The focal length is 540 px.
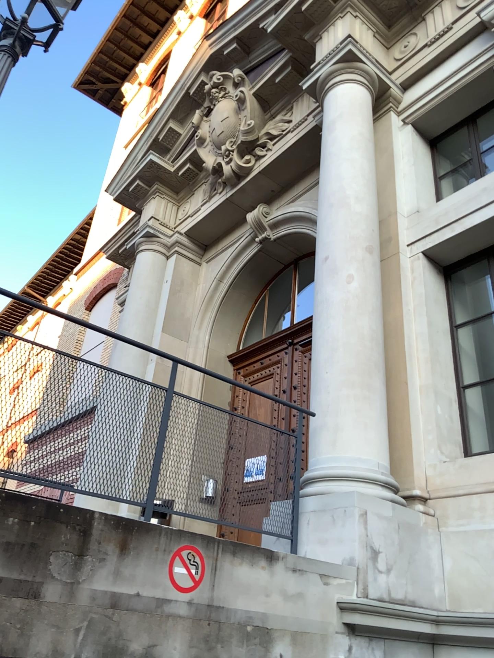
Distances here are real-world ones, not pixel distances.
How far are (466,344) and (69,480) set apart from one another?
3.52m

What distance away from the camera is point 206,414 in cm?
335

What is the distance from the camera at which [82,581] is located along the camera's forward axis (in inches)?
85.0

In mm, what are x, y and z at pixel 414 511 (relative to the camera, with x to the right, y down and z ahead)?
(1172, 1320, 3789)

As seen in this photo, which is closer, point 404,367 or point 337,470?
point 337,470

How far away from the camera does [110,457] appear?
286 centimetres

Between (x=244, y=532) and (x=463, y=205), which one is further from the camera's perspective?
(x=463, y=205)

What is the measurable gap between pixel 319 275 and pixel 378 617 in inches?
103

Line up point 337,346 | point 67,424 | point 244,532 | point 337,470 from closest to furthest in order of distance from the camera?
point 67,424
point 244,532
point 337,470
point 337,346

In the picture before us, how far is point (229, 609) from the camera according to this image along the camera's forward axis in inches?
100.0

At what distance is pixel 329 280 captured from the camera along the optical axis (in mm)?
4582

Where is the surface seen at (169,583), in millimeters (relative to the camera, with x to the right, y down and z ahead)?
(-336, 1152, 2395)

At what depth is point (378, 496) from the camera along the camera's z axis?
3.58 m

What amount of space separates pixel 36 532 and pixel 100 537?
0.27m

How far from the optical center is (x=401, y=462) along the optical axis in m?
4.10

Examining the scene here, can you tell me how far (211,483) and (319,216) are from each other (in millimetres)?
2716

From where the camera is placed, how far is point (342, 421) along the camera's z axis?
12.9ft

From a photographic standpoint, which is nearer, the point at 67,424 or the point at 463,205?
the point at 67,424

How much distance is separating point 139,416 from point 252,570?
1.00 metres

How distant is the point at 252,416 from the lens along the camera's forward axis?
3586 millimetres

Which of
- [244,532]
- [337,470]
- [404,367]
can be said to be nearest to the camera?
[244,532]

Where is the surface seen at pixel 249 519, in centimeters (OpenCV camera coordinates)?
(2, 121, 335)

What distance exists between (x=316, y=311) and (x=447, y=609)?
2283 millimetres
